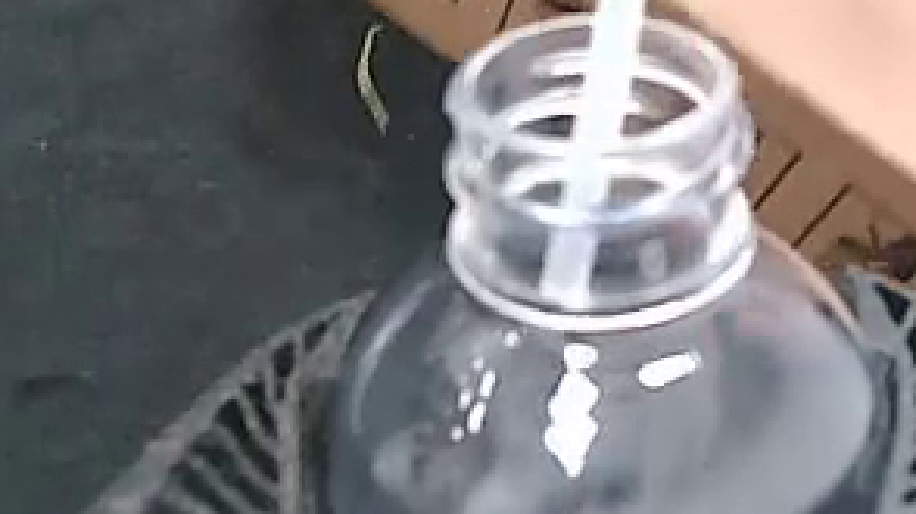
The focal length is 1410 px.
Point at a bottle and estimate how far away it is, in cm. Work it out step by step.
Position in the image: (609, 512)
Endpoints: (331, 464), (883, 464)
Apparent span = 883 - 331 = 552 px
Real span: about 4.4 cm
Depth = focal length * real span / apparent span = 1410 * 4.4 / 552 = 11.2 cm
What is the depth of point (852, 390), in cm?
11.2
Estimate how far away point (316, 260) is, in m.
0.233
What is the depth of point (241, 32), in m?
0.251
